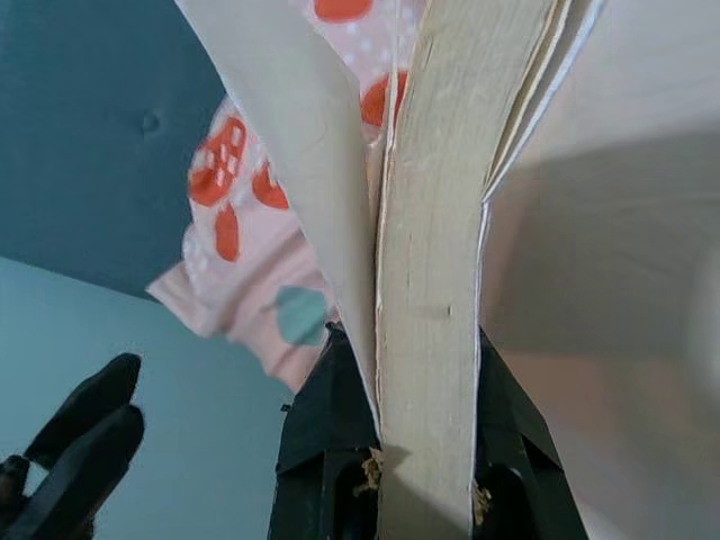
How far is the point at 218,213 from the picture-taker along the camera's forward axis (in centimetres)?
43.6

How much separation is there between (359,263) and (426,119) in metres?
0.03

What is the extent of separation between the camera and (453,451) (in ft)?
0.21

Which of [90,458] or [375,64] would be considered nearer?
[90,458]

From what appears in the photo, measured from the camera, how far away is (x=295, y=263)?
0.37 metres

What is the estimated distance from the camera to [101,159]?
0.60 m

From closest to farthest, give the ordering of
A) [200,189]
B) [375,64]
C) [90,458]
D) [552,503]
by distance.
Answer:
1. [552,503]
2. [90,458]
3. [375,64]
4. [200,189]

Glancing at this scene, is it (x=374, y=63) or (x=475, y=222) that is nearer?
(x=475, y=222)

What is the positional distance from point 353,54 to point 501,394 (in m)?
0.35

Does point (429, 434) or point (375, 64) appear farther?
point (375, 64)

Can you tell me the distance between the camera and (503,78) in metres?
0.07

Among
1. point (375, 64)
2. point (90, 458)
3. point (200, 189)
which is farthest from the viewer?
point (200, 189)

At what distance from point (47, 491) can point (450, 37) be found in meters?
0.24

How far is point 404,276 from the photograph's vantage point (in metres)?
0.07

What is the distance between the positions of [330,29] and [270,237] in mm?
176

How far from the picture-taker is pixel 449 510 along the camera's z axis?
0.216 ft

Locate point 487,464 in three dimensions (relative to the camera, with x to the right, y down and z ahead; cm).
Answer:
(1.8, 2.9, 6.5)

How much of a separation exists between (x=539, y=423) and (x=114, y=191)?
2.150 feet

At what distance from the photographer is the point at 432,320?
0.07 metres

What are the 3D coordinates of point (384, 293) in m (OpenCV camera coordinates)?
(0.004, 0.004, 0.070)

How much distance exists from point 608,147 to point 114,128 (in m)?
0.62

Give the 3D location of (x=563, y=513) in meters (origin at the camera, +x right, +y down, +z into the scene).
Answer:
(0.028, 0.034, 0.062)

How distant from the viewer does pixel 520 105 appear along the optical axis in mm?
71
